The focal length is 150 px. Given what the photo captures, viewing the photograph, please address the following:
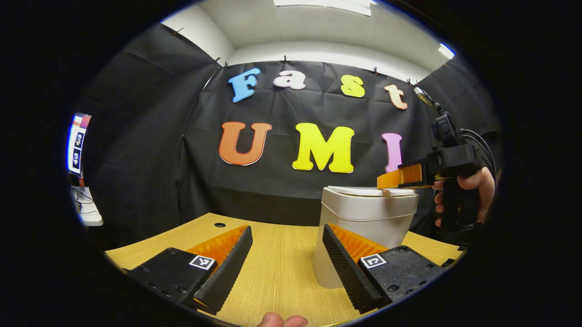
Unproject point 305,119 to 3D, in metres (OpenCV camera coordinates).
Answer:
(0.095, -0.303, 0.772)

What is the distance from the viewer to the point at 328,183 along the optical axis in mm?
726

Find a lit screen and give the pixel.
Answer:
[75,144]

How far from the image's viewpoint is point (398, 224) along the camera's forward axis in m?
0.192

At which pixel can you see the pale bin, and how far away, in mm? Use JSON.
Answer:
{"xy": [371, 219], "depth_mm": 190}

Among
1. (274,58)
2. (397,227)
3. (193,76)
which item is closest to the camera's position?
(397,227)

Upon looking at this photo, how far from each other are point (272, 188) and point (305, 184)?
0.561 ft

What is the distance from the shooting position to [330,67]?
808 mm

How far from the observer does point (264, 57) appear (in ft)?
2.735

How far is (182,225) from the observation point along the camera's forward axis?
0.422m

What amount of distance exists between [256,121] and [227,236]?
77.3 centimetres

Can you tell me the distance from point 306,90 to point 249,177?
2.267ft

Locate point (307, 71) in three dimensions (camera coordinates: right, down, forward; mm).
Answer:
(128, -756, 811)

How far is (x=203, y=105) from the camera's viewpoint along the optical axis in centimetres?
72.6

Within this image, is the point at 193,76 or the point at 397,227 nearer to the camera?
the point at 397,227

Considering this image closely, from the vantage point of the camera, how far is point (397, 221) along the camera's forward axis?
191 millimetres

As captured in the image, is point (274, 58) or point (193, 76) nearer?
point (193, 76)

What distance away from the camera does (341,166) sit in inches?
28.96

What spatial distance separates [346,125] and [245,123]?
58.1 centimetres
